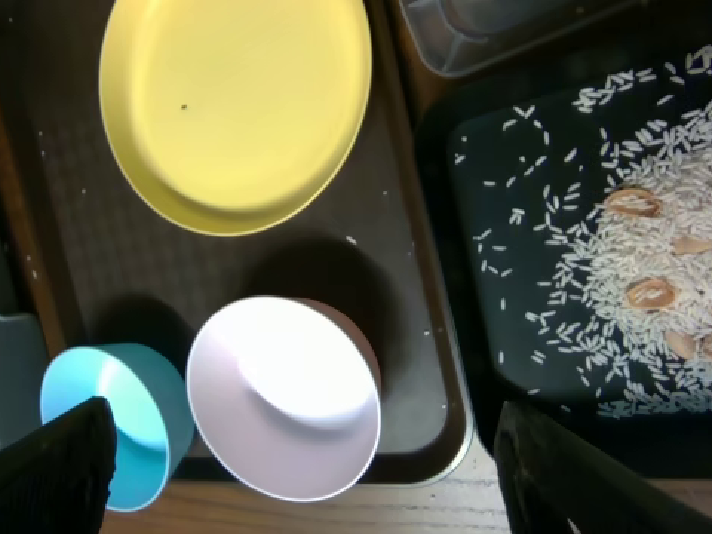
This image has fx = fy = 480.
To fix the centring error on the light blue bowl located at (144, 422), should the camera be rotated left or right?
a) left
b) right

a) left

To move the yellow plate located at (236, 74) toward the middle of the image, do I slide it right or left?
a) right
b) left

a) right

